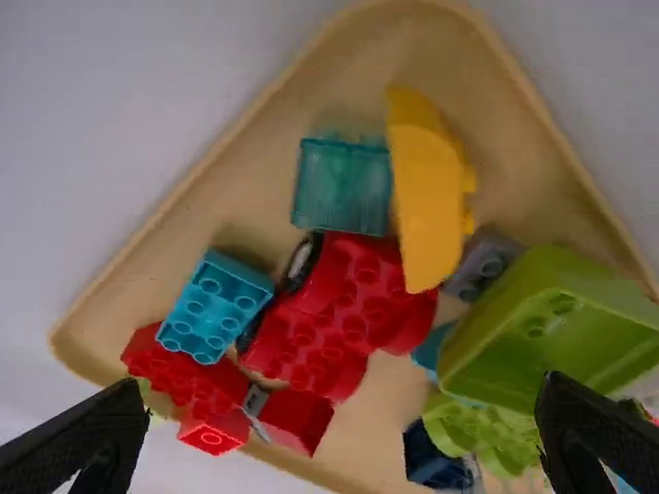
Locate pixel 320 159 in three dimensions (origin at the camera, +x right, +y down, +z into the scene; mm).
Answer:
(-6, -31, 135)

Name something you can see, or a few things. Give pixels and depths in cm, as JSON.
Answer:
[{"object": "lime-green box-shaped block", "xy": [552, 329], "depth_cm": 16.9}, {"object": "curved yellow block", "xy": [424, 197], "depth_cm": 12.5}, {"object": "light-blue studded brick", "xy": [214, 306], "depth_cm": 17.9}, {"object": "translucent teal block", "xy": [342, 186], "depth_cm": 13.7}, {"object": "red wheeled block vehicle", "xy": [340, 308], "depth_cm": 16.7}]

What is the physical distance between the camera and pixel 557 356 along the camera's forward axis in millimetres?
172

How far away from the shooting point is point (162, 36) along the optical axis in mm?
129

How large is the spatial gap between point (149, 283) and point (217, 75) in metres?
0.111

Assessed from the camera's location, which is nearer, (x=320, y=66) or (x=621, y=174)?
(x=320, y=66)

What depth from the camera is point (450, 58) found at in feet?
0.418

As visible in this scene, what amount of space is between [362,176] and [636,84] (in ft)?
0.313

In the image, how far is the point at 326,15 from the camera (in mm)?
123

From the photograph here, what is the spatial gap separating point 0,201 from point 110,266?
5.3cm

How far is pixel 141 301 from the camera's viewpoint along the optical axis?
0.207 m

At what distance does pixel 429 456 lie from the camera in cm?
24.2

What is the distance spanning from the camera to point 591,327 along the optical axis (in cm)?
16.0

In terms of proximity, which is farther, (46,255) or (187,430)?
(187,430)

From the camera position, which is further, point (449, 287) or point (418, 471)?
point (418, 471)

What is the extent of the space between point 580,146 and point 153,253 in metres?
0.183

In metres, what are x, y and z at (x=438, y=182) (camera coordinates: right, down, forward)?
(0.030, -0.021, 0.122)

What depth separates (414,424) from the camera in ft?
0.874
